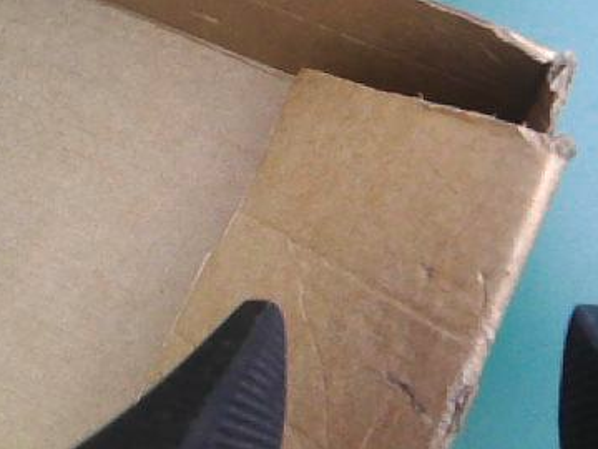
In the direction the gripper is pointing, how far off is the box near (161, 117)? (in metres) Number only.
0.168
What side-to-side motion aligns the claw with the box? (in metres) Number only. Count left as positive.
0.089
